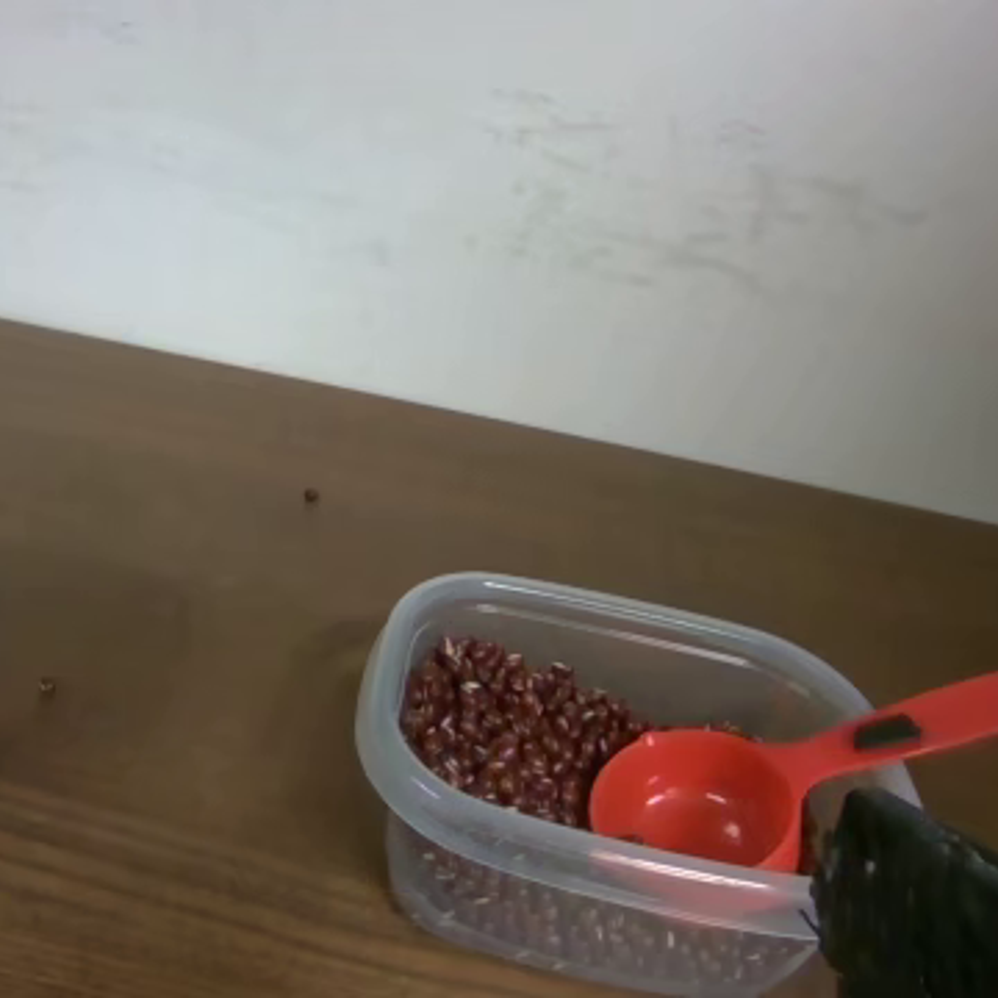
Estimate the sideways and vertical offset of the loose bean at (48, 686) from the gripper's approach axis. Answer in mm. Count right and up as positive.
[-132, -131]
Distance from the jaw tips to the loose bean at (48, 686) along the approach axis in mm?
201
